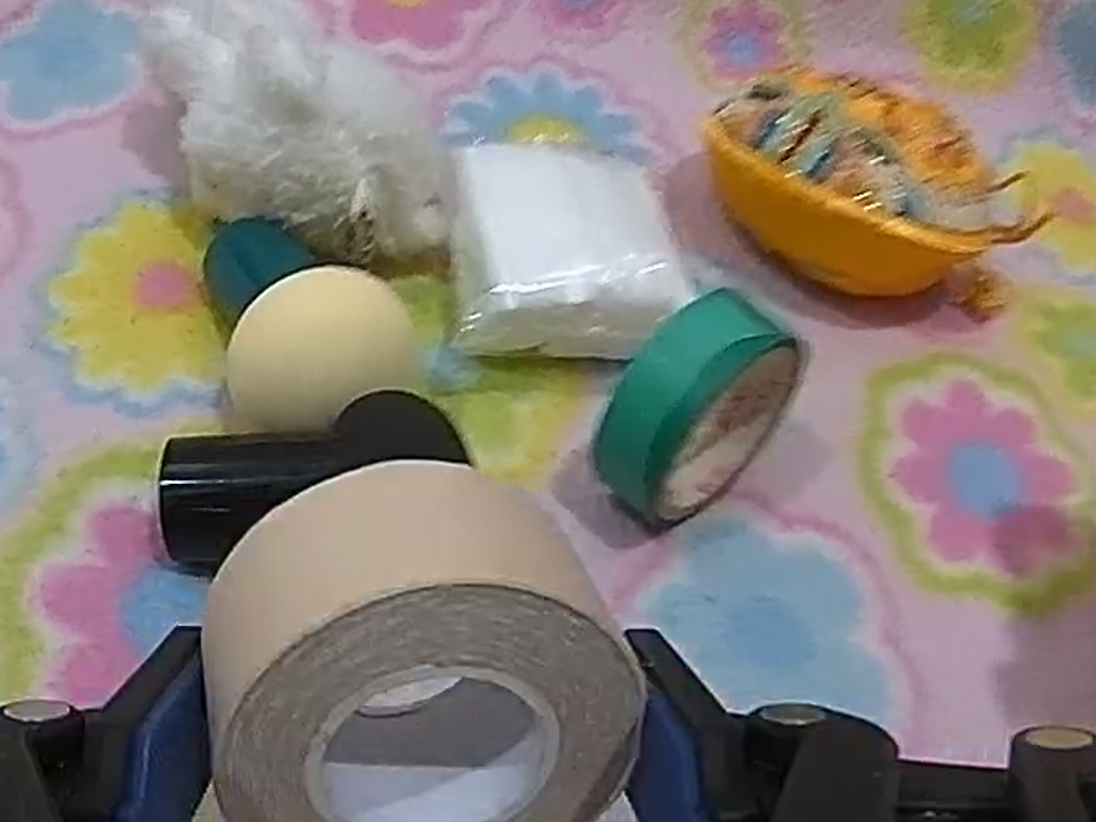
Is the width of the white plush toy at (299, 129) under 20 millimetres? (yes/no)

No

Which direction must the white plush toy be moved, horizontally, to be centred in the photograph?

Right

